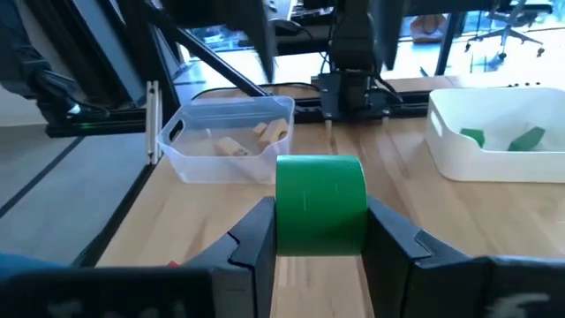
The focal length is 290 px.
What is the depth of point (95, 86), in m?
2.534
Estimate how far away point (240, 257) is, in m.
0.062
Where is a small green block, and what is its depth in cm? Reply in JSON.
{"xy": [526, 141], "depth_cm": 43.4}
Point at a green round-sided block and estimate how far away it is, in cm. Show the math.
Location: (322, 207)
Edge pixels: (321, 155), (321, 254)
Apparent size = 254 − 155 = 99 px
Physical size ≈ 3.4 cm
Distance = focal length × physical size / apparent size = 290 × 3.4 / 99 = 10.0 cm
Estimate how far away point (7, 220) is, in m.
1.654
